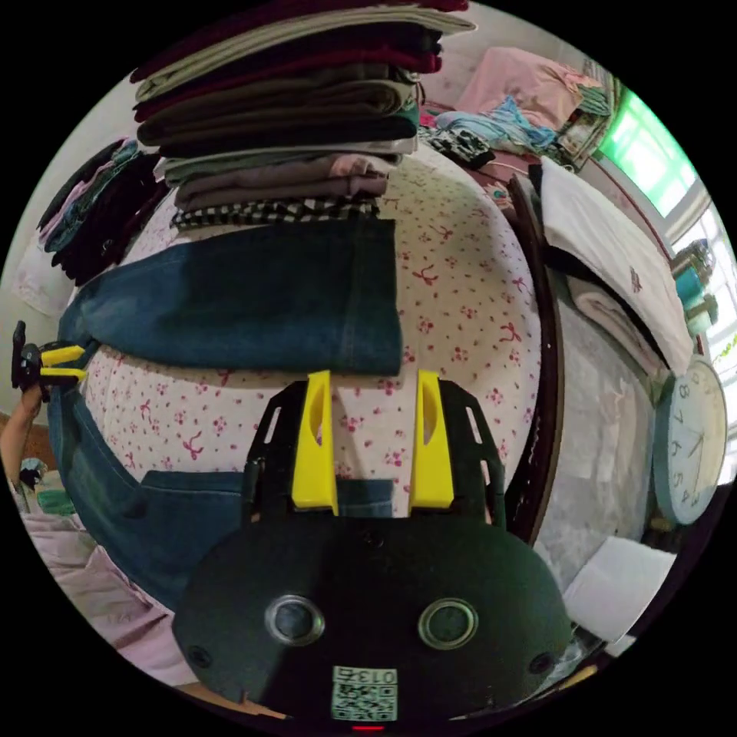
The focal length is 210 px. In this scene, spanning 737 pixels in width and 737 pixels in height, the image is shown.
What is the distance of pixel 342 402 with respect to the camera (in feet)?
0.565

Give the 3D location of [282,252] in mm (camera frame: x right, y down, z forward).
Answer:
(-91, -129, 197)

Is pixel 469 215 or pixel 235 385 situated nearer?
pixel 235 385

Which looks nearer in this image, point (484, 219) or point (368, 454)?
point (368, 454)

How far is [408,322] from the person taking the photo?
189mm

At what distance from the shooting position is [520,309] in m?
0.198

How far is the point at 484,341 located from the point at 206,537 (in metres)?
0.326

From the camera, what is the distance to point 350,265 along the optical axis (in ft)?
0.628

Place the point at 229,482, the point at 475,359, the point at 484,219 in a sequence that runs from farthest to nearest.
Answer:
the point at 484,219 → the point at 475,359 → the point at 229,482

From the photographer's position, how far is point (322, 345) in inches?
6.41

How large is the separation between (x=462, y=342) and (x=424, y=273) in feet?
0.267

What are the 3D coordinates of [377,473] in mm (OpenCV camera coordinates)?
(8, 79, 160)

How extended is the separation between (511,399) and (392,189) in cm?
31.3

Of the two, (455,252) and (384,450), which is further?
(455,252)

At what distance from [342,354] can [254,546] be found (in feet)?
0.449

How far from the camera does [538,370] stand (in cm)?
18.3

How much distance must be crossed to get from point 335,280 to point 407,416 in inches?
5.36

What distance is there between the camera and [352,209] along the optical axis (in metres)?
0.201

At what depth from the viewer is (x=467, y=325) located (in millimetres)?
191

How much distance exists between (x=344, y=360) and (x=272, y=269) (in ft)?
0.413

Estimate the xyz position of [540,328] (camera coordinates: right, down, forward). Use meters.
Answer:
(0.195, -0.051, 0.193)

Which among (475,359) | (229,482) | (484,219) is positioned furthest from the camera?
(484,219)

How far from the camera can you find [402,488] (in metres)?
0.157
